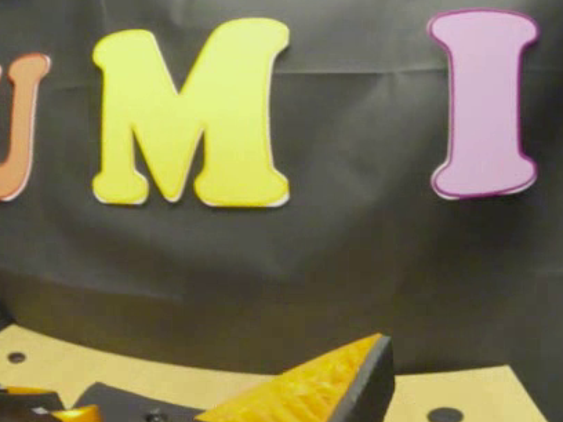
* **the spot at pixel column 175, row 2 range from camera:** 68 centimeters
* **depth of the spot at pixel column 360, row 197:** 65 centimeters
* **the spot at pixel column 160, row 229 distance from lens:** 76 centimeters
